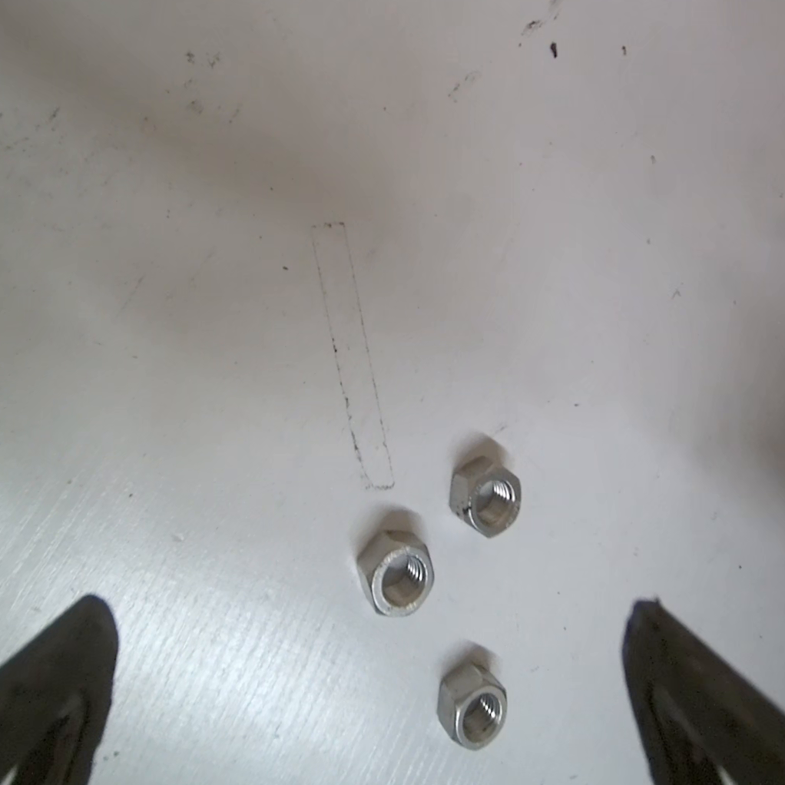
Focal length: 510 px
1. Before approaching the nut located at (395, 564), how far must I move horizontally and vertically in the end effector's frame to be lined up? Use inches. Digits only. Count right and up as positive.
[+0.4, -2.4]
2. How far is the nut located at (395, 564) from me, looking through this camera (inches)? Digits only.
7.2
